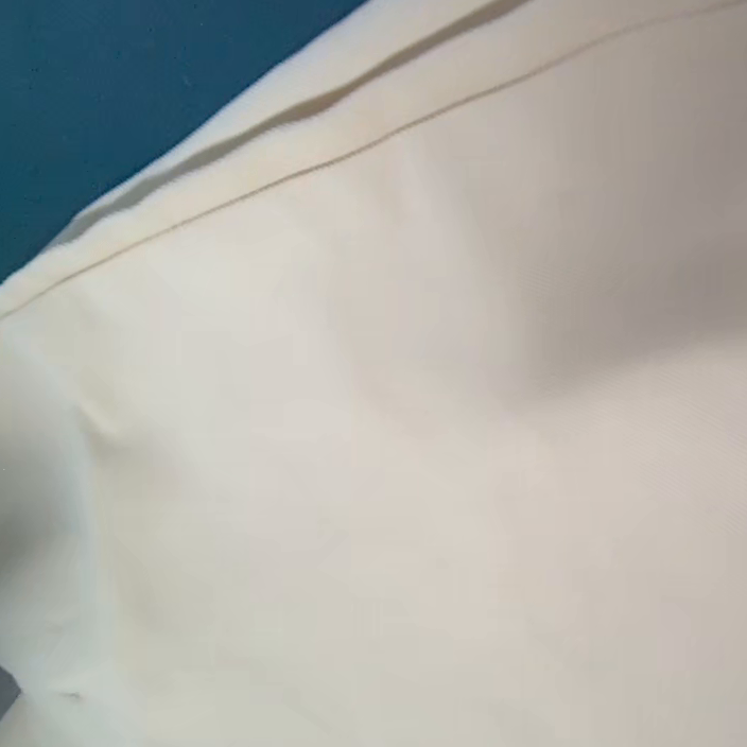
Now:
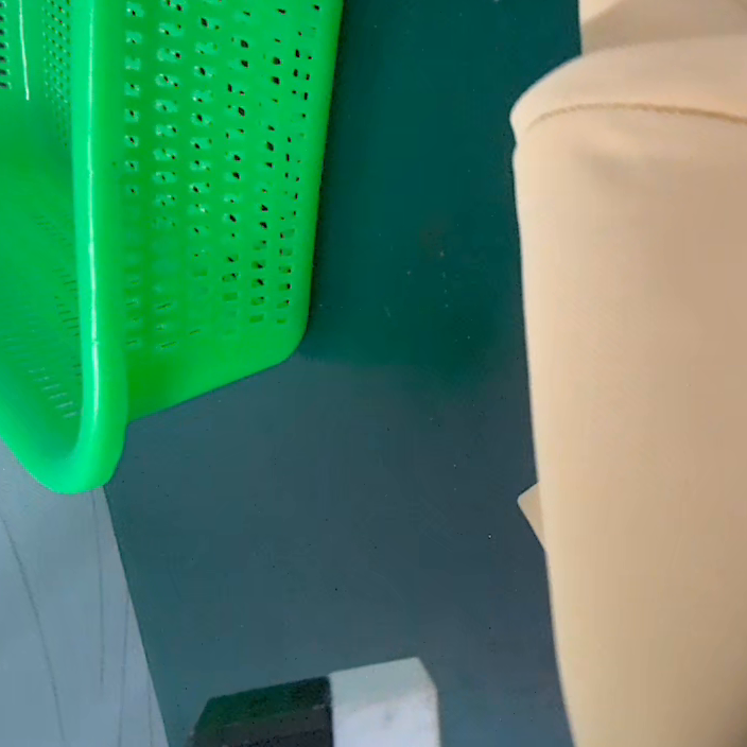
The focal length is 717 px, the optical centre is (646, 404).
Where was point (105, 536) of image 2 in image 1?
out of view
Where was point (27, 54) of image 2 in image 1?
out of view
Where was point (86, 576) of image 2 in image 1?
out of view
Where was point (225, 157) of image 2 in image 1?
out of view
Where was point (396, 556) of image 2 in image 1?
out of view
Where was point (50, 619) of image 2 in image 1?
out of view
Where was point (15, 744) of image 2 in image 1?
out of view
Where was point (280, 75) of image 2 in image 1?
out of view
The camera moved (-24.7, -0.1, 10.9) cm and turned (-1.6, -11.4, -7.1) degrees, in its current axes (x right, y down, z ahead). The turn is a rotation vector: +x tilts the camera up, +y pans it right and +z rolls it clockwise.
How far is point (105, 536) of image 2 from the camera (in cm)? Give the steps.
In image 1: out of view, so can't triangulate
Estimated depth ≈ 52.8 cm
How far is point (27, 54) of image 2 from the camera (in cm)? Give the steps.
In image 1: out of view, so can't triangulate
Estimated depth ≈ 43.1 cm
